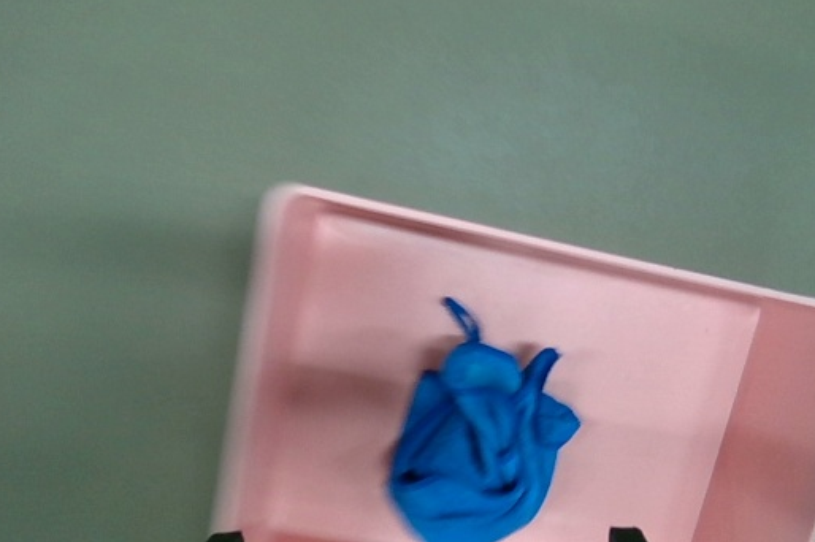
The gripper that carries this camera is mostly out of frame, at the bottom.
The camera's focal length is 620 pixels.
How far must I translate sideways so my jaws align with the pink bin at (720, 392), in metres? right by 0.186 m
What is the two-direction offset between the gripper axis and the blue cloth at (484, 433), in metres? right by 0.022 m, down by 0.031 m
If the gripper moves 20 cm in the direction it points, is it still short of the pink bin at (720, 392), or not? yes
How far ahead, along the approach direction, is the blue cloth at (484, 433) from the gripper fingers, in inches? about 7.6 in
